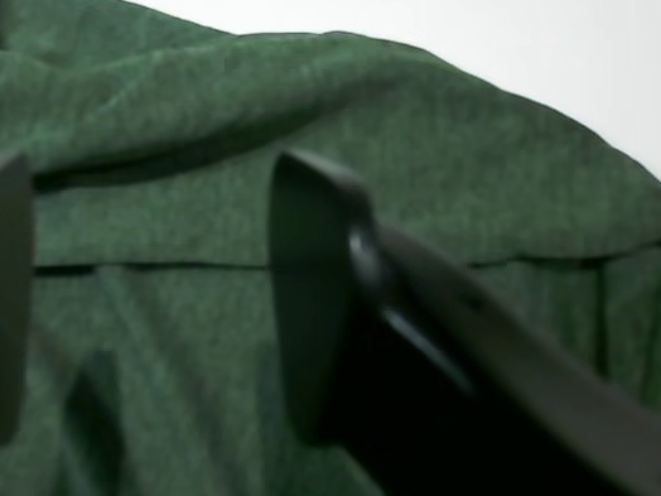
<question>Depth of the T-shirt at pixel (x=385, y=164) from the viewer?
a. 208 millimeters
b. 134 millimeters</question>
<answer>a</answer>
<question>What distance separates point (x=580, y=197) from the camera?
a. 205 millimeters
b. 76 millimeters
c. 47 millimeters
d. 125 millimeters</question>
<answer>a</answer>
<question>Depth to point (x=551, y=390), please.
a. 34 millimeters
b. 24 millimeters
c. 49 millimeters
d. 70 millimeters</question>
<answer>d</answer>
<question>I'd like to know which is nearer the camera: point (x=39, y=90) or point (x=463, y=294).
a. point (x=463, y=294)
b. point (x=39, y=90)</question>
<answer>a</answer>
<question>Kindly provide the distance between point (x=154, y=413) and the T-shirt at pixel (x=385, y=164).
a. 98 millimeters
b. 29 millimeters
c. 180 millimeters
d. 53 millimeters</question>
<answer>a</answer>
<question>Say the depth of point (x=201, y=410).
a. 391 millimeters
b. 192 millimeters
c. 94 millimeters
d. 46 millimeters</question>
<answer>b</answer>
